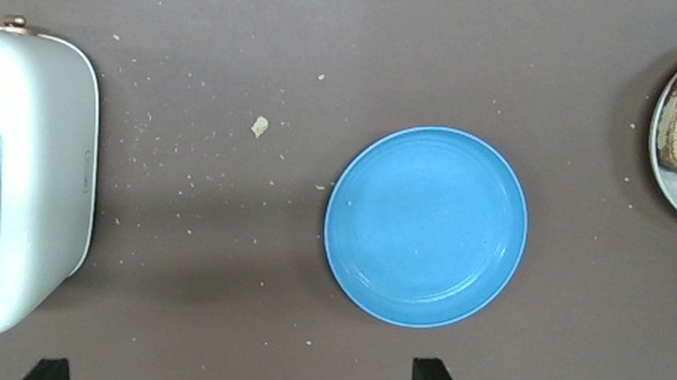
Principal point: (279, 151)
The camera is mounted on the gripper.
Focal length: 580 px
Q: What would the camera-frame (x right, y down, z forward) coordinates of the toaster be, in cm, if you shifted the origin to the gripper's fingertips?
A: (-17.5, -9.9, 22.3)
